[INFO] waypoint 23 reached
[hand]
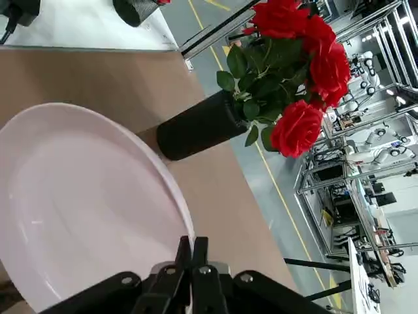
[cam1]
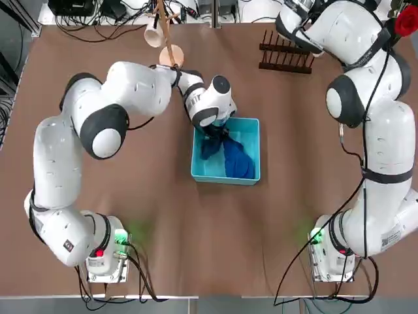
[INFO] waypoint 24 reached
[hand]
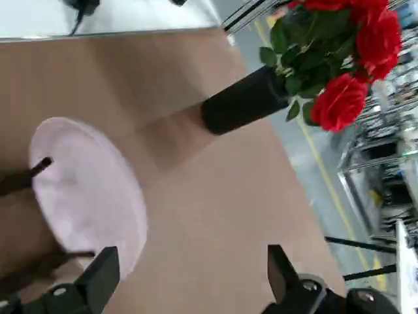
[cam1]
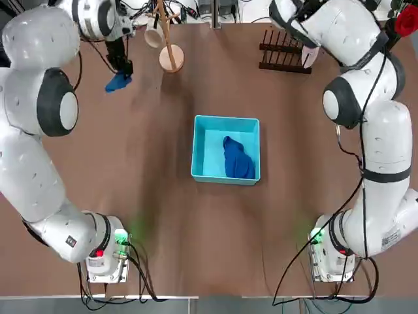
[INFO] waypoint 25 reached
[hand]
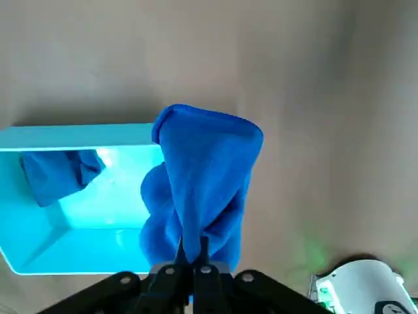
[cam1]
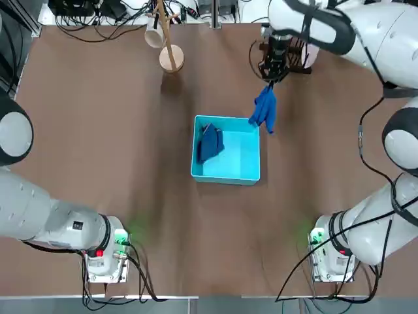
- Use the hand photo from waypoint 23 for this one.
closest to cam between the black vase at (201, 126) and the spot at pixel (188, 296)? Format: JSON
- {"result": "spot at pixel (188, 296)"}
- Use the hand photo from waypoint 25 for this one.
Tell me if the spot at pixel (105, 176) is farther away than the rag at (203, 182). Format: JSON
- {"result": true}
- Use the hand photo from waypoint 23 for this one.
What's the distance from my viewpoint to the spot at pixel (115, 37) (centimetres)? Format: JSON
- {"result_cm": 56.2}
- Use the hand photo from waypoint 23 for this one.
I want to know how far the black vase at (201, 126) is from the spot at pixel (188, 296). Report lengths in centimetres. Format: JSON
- {"result_cm": 40.7}
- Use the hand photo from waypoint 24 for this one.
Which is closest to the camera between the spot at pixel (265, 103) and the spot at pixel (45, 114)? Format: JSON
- {"result": "spot at pixel (45, 114)"}
